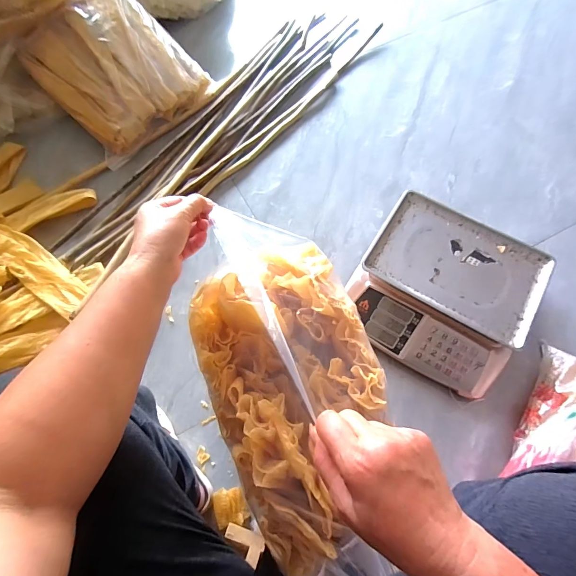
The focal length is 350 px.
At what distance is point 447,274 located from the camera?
765 millimetres

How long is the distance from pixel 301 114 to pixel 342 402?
3.092ft

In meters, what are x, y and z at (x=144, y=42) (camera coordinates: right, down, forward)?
(-0.389, -0.659, 0.954)

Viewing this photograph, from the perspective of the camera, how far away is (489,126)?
3.511 ft

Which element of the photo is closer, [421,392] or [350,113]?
[421,392]

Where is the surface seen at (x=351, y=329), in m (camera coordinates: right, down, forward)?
(0.065, 0.044, 0.368)

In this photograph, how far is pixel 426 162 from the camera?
101.2cm

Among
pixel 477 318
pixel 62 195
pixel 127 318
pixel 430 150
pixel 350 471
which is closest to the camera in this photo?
pixel 350 471

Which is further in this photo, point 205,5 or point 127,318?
point 205,5

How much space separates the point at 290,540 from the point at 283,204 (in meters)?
0.773

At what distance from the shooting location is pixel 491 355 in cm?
72.2

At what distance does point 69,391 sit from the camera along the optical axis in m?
0.246

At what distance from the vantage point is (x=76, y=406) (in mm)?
248

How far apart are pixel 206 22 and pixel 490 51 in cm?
93.2

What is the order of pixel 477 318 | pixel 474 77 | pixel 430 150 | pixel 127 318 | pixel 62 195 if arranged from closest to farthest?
pixel 127 318, pixel 477 318, pixel 62 195, pixel 430 150, pixel 474 77

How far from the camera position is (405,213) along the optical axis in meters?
0.821

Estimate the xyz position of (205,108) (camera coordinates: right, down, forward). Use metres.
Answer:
(-0.248, -0.534, 1.062)

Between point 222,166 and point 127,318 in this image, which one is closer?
point 127,318

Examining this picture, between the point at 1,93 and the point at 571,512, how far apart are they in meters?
1.392

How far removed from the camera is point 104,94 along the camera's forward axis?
922mm

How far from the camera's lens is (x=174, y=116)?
1.015 m

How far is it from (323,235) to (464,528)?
73.4cm

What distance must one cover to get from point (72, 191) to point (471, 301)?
991 millimetres
